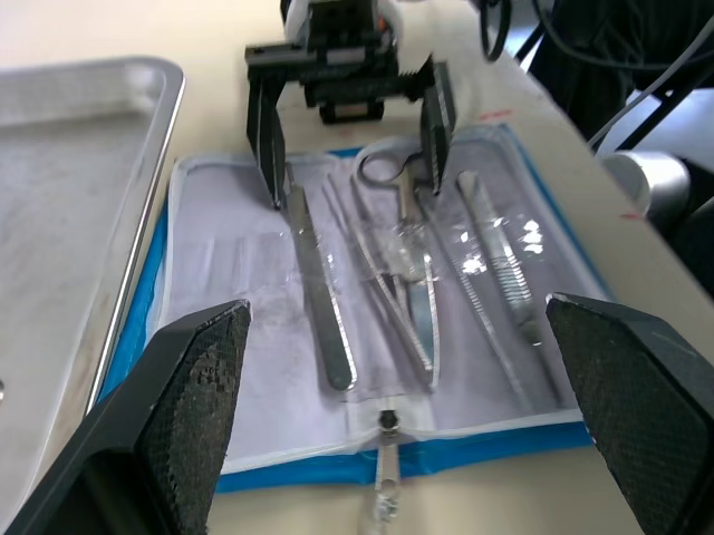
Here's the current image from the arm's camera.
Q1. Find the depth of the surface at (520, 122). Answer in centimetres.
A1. 24.6 centimetres

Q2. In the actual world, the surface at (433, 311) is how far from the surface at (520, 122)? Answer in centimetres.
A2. 13.9 centimetres

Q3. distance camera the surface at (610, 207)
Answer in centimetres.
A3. 19.9 centimetres

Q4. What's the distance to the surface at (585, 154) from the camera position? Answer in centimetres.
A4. 22.4 centimetres

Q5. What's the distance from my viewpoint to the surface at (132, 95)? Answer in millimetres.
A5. 282 millimetres

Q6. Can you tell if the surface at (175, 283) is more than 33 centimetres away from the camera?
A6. No

